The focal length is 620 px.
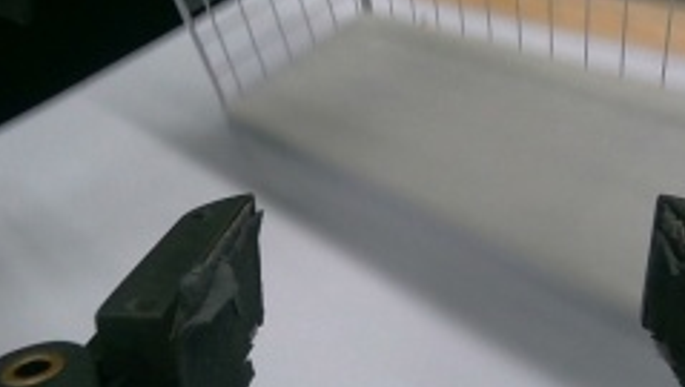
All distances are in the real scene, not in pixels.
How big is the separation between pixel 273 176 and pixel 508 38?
194mm

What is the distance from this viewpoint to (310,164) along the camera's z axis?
40.3cm

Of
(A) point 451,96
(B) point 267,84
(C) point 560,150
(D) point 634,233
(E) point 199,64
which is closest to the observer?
(D) point 634,233

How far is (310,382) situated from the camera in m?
0.283

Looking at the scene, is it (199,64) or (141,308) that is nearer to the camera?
(141,308)

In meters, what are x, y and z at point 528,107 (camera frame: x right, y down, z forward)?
(0.113, -0.052, 0.370)

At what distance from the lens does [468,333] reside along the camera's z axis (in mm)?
279

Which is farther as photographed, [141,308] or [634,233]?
[634,233]

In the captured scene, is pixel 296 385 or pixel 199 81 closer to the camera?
pixel 296 385

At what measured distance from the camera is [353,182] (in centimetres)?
37.9

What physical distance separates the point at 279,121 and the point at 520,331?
22.4 cm

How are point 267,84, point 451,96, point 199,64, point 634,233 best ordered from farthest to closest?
point 199,64 > point 267,84 > point 451,96 > point 634,233

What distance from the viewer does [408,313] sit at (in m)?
0.297

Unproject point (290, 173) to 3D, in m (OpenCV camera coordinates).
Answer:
(-0.032, -0.013, 0.401)

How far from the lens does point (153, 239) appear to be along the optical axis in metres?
0.389

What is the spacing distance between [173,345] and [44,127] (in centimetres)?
50.6

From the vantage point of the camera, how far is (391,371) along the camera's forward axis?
0.907 feet

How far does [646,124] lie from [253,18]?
0.374m

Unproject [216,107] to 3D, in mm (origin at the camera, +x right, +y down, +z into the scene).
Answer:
(-94, -65, 483)

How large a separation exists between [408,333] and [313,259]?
0.248 ft

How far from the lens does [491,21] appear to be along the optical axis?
0.464m

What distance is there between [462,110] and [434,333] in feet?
0.517

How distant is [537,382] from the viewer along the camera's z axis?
9.93 inches
